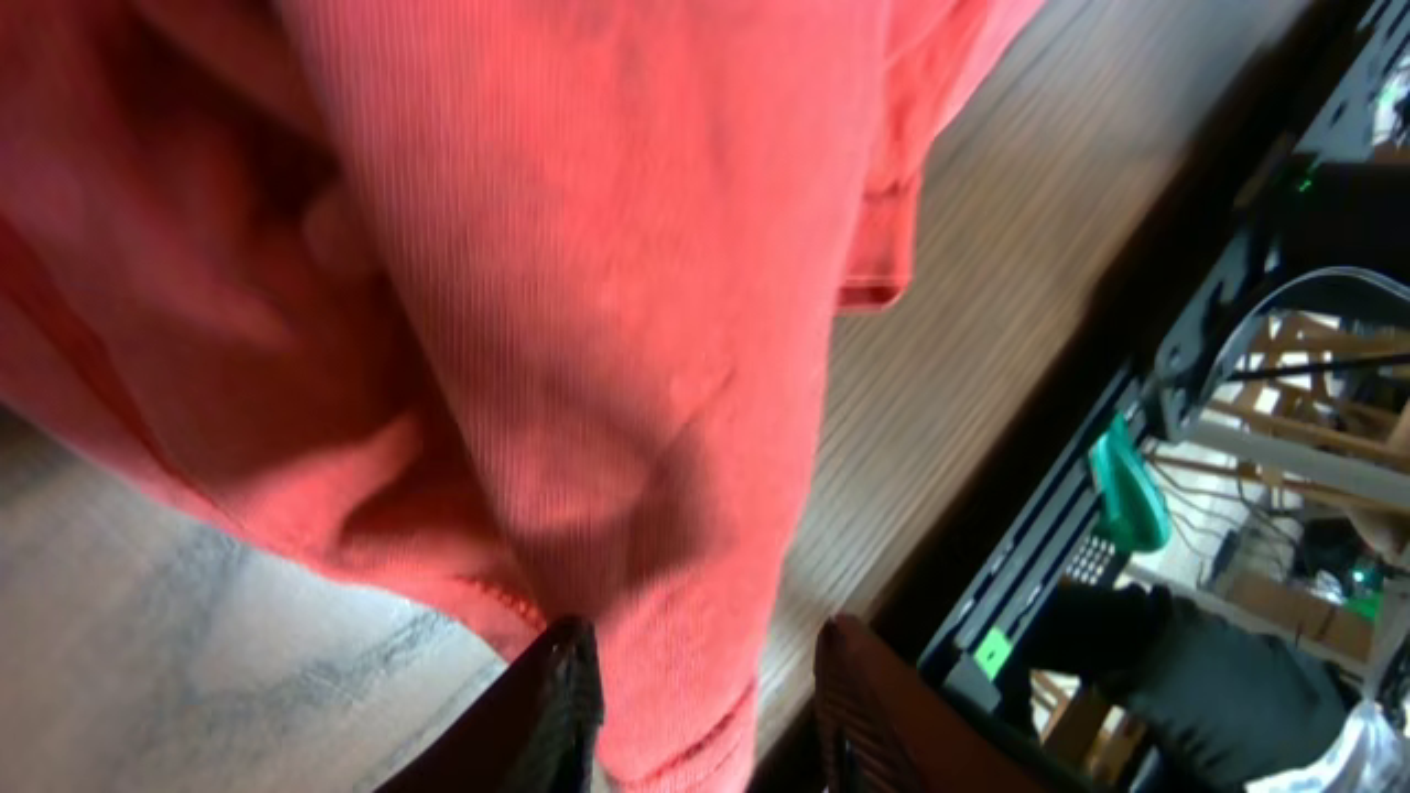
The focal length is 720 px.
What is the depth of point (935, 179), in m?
0.205
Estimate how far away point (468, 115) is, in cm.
7.6
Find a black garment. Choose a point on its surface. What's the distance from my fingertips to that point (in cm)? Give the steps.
Where the fingertips would meet: at (703, 651), depth ≈ 9.5 cm
Black garment: at (1241, 703), depth ≈ 79.2 cm
Forward = object depth − fingertip depth = 79.2 − 9.5 = 69.7 cm
Right of the fingertips ≈ 59.5 cm
Down from the fingertips ≈ 30.9 cm
Straight-line distance = √(forward² + right² + down²) = √(69.7² + 59.5² + 30.9²) = 96.7 cm
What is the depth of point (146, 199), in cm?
9.4
